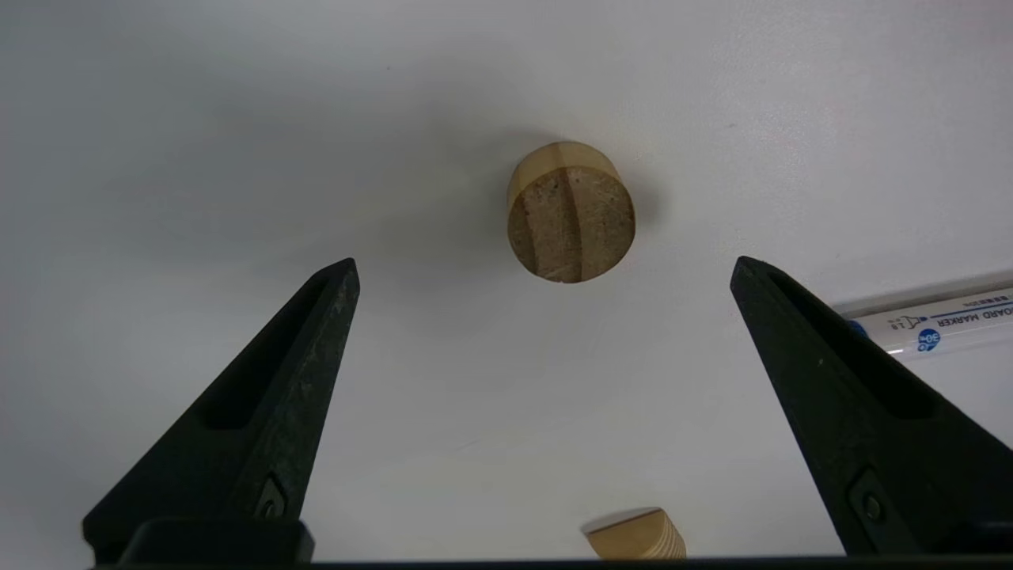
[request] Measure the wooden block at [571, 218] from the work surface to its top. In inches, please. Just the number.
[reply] 0.9
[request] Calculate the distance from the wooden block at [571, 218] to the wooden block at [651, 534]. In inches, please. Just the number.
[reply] 6.1
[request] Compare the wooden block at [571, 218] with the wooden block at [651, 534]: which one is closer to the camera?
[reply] wooden block at [571, 218]
